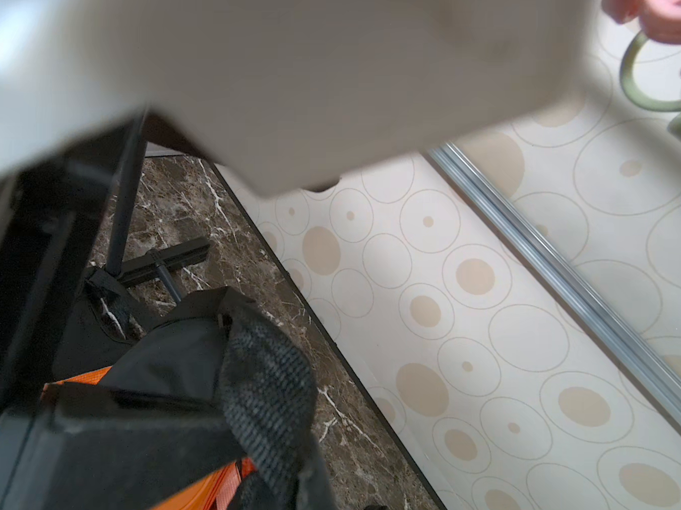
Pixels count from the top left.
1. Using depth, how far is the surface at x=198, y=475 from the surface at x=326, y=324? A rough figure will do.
0.74 meters or so.
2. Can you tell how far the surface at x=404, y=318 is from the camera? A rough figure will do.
The surface at x=404, y=318 sits about 0.68 meters away.
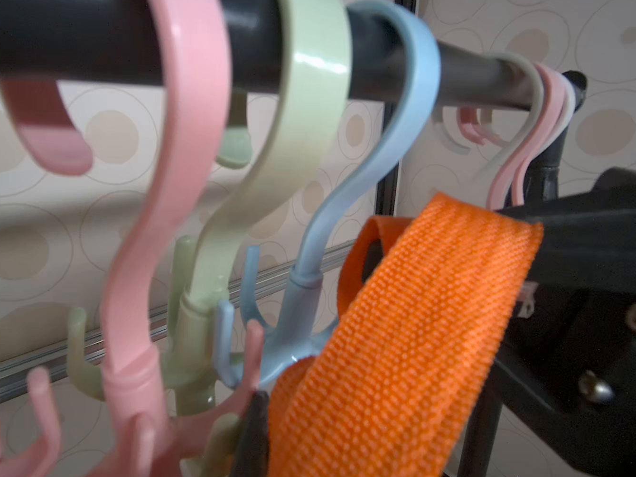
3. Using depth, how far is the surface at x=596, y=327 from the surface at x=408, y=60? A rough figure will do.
0.08 meters or so.
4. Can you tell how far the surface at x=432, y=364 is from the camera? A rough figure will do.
The surface at x=432, y=364 sits about 0.06 meters away.
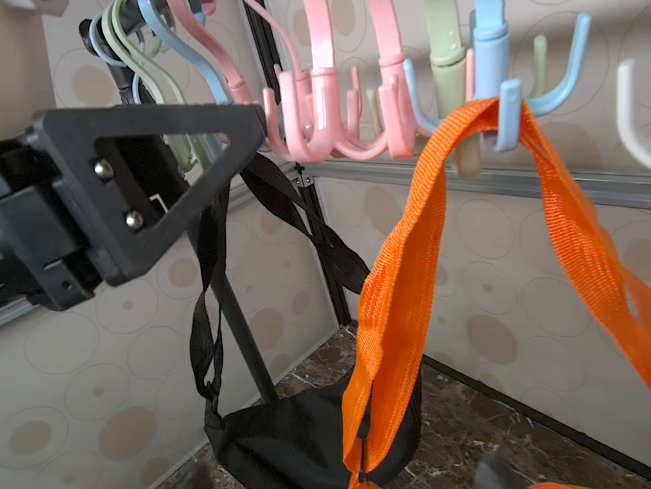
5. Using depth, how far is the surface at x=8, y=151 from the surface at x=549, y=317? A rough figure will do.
0.67 meters or so.
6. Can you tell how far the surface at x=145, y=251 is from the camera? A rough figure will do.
The surface at x=145, y=251 sits about 0.16 meters away.
